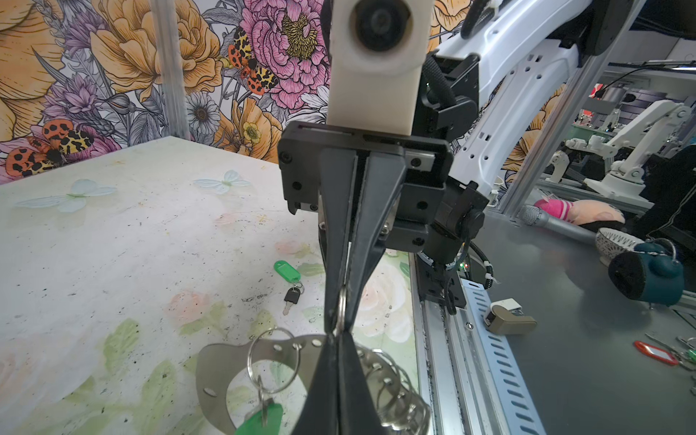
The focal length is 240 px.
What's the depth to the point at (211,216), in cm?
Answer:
It's roughly 45 cm from the lens.
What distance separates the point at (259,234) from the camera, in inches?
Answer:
17 in, roughly.
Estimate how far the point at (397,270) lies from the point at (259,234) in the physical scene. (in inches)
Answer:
Just about 10 in.
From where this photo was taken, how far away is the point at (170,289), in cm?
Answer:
31 cm.
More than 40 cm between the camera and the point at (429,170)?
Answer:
no
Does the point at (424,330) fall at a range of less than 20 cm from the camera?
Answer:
no
